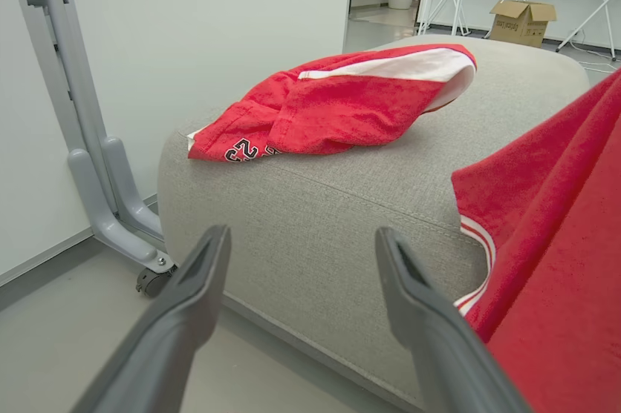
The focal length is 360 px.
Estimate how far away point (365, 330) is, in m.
0.391
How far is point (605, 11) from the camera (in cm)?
248.5
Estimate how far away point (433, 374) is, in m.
0.069
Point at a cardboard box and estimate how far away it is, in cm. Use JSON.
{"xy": [521, 22], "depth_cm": 249.8}
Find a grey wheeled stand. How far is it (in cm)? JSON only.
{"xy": [113, 185], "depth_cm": 70.5}
